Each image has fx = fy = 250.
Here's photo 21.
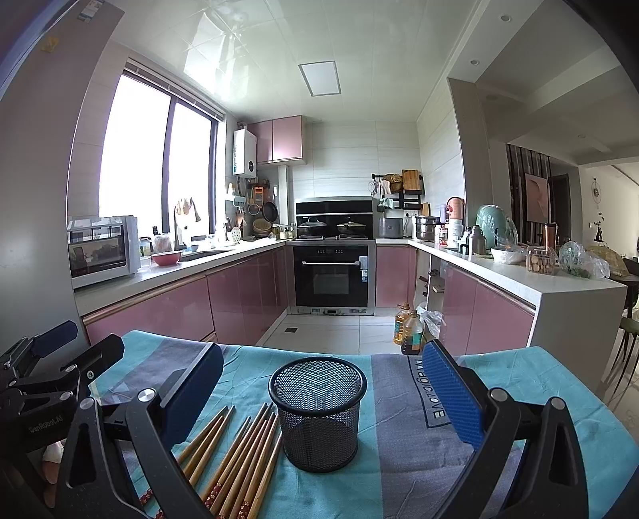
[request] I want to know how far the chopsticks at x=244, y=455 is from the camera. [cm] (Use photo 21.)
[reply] 20.4 centimetres
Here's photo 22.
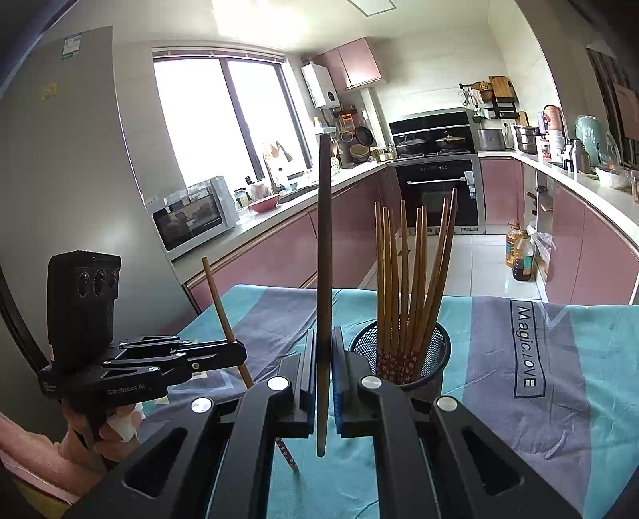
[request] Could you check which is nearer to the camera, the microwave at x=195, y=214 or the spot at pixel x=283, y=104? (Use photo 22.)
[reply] the microwave at x=195, y=214
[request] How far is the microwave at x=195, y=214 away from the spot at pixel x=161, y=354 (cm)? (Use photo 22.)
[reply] 87.6 centimetres
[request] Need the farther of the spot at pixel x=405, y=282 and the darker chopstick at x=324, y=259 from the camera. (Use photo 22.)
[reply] the spot at pixel x=405, y=282
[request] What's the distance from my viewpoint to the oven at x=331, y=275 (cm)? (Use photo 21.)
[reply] 247.7 centimetres
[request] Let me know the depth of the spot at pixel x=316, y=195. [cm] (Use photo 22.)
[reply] 126.1 centimetres
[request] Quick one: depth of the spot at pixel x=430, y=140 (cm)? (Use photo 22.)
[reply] 200.0 centimetres
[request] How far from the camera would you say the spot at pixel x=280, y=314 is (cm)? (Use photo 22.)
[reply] 46.6 centimetres
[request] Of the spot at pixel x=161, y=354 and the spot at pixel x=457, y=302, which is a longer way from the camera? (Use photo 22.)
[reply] the spot at pixel x=457, y=302
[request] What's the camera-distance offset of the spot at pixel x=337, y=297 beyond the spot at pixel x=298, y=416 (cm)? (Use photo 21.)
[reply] 234.9 centimetres
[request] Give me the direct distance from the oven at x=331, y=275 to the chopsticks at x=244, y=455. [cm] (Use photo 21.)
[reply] 229.0 centimetres
